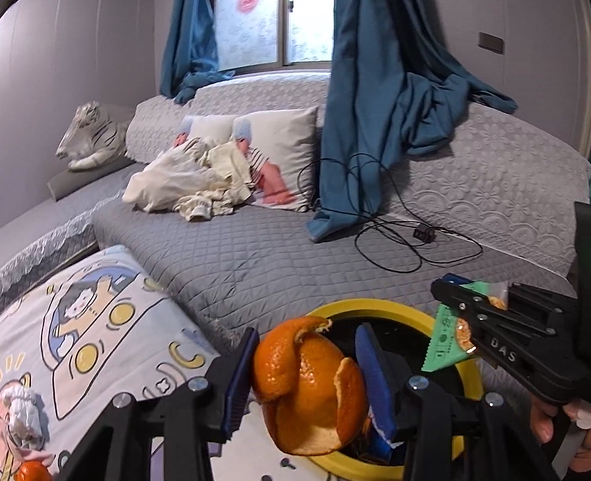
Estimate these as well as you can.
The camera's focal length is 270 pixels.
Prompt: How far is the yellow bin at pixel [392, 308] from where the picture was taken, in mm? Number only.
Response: 375

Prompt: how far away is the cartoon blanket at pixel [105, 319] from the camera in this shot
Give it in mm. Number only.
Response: 305

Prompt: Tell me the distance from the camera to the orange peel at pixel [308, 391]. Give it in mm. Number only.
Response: 85

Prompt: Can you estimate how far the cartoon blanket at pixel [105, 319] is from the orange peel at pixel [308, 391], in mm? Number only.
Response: 368

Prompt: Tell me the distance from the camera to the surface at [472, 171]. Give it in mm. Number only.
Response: 697

